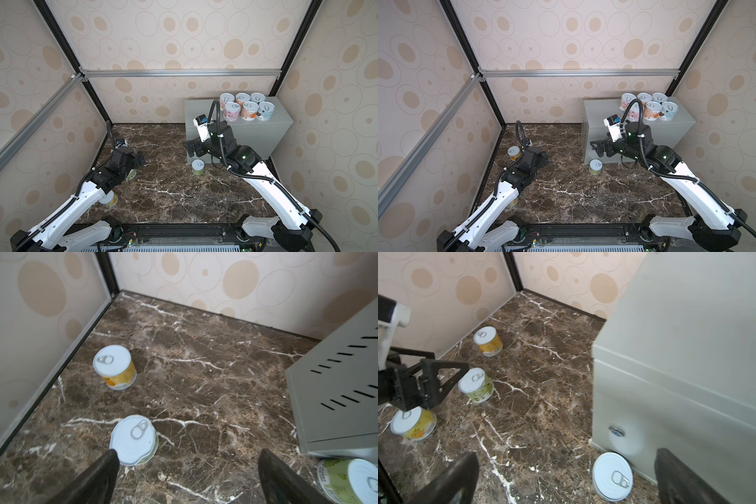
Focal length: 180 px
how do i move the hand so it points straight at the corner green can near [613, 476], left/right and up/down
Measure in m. 0.093 m to the right; 0.265 m down.
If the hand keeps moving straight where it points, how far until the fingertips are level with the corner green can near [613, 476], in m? 0.152 m.
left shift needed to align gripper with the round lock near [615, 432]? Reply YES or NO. NO.
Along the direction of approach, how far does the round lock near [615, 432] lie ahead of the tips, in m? 0.141 m.
